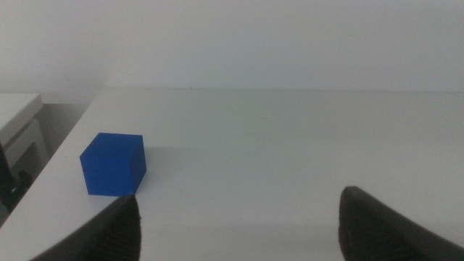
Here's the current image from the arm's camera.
How far away along the pointing direction is the blue cube at (113,155) from the gripper fingertips in m? about 0.212 m
left/right distance from the fingertips to the blue cube at (113,155)
Use m. 0.128 m to the left
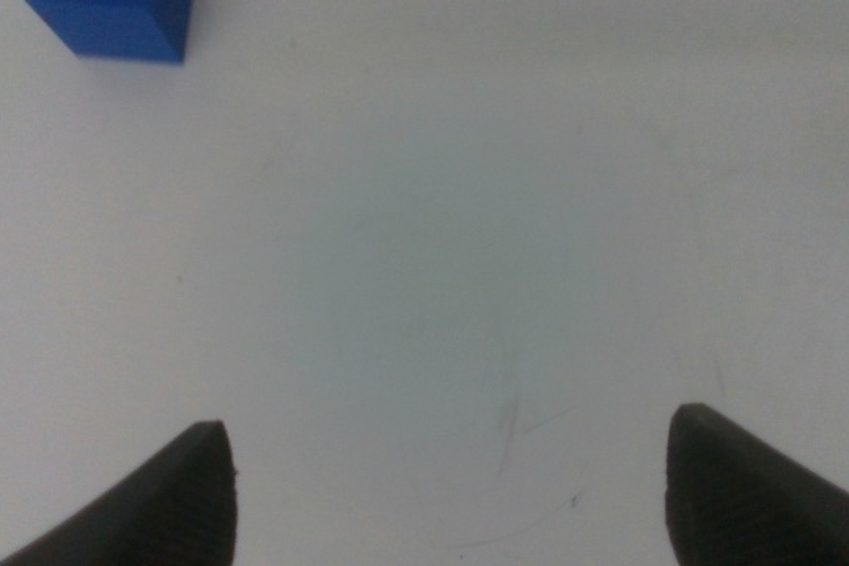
How far away along the pointing direction is the blue cube at (107,29) from the gripper fingertips in m? about 0.227 m
left/right distance from the fingertips to the blue cube at (107,29)
Use m. 0.143 m to the left
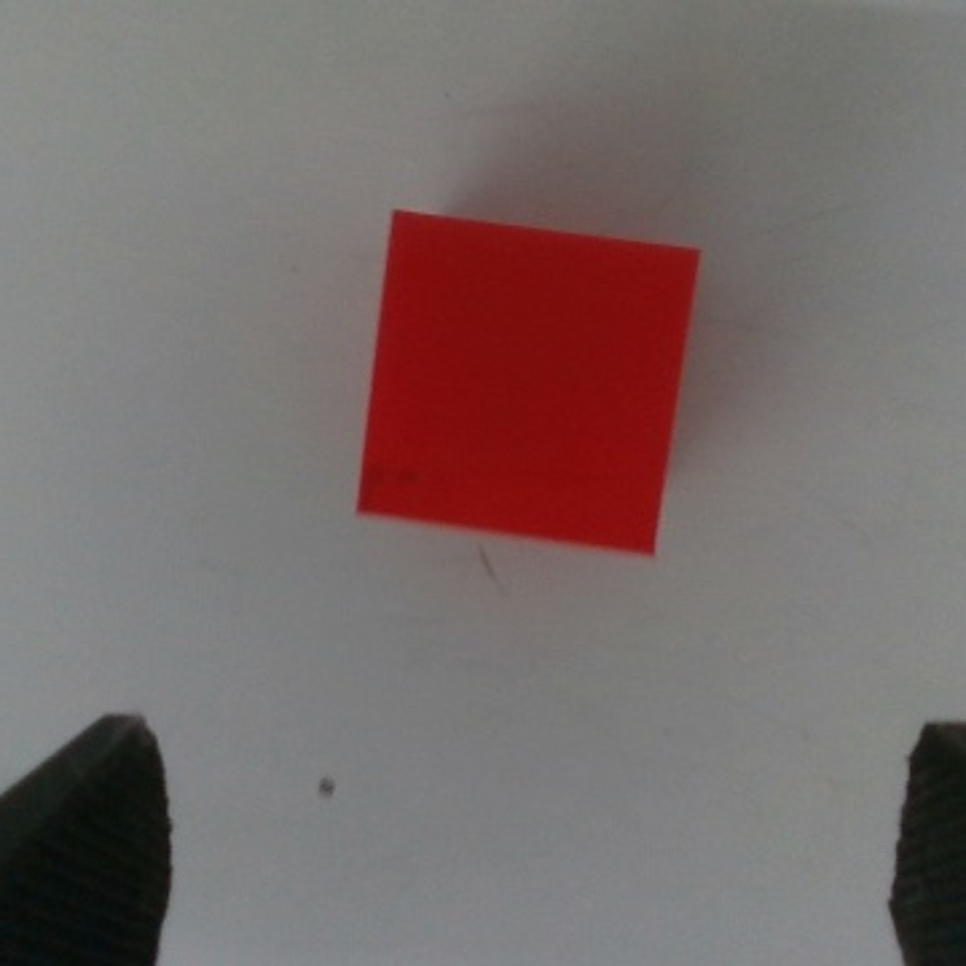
How far away along the pointing direction is the red cube at (535,317) from the gripper fingertips in m? about 0.087 m
left/right distance from the fingertips to the red cube at (535,317)
Use m. 0.005 m to the right
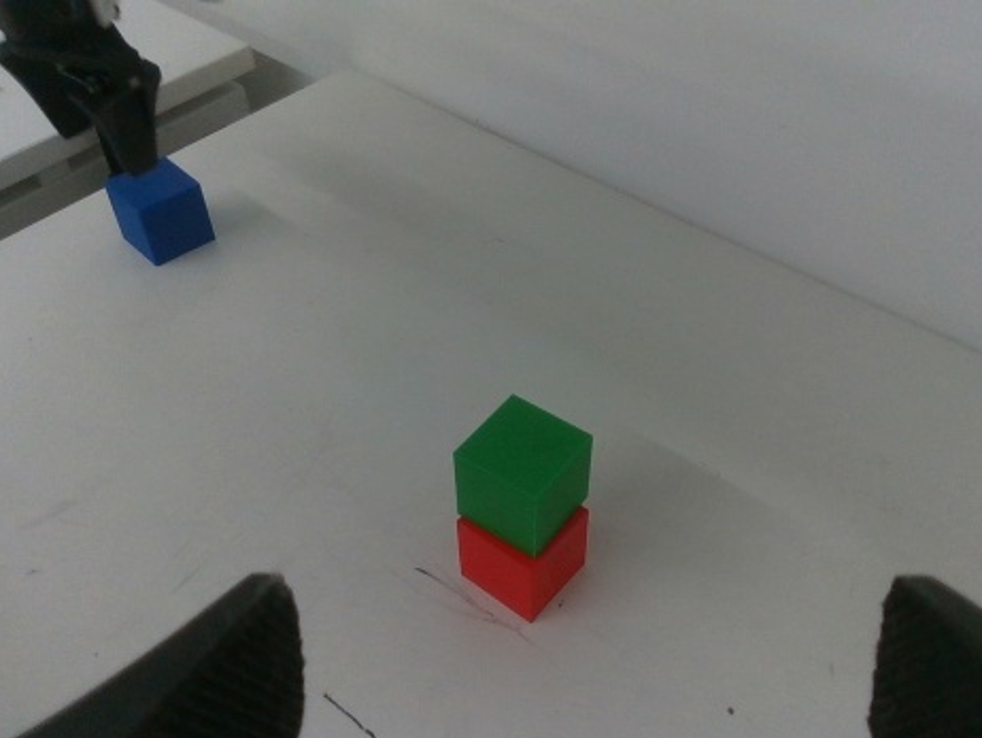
How far away along the pointing direction is the green cube at (521,460) from the gripper fingertips in m? about 0.313 m
left/right distance from the fingertips to the red cube at (526,581)
Use m. 0.014 m to the left
